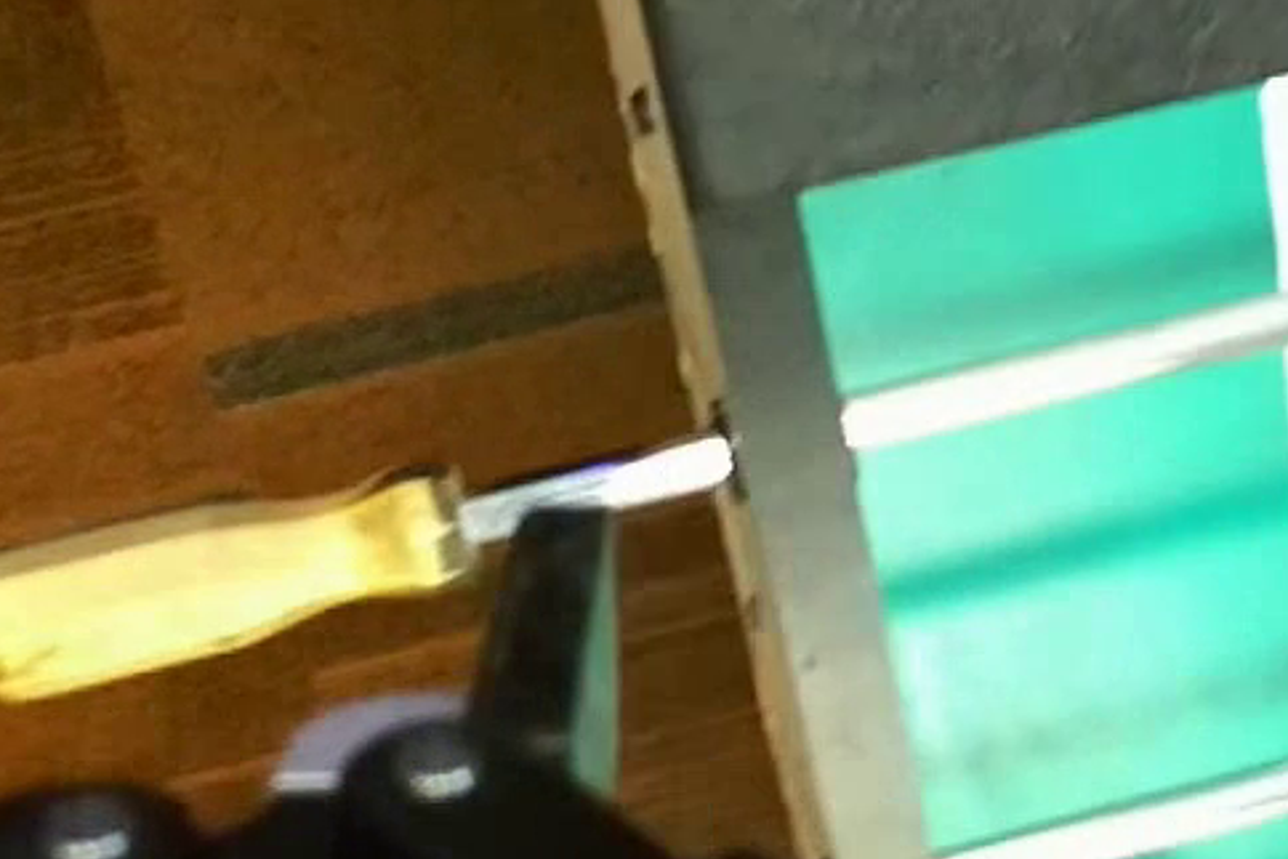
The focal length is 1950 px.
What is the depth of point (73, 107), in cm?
127.1
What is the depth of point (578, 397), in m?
1.404
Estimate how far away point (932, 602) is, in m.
0.615
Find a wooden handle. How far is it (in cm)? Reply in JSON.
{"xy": [129, 599], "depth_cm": 46.7}
